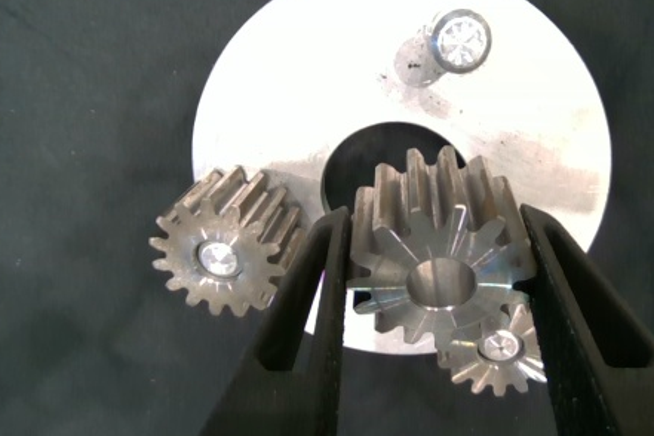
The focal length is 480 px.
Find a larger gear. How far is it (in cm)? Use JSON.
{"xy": [436, 260], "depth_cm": 10.9}
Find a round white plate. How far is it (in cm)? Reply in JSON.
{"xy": [530, 126], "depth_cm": 14.9}
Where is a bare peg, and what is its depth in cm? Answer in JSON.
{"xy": [458, 40], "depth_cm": 13.3}
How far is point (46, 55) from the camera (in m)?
0.152
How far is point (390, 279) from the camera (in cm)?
10.7
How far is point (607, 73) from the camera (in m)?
0.143
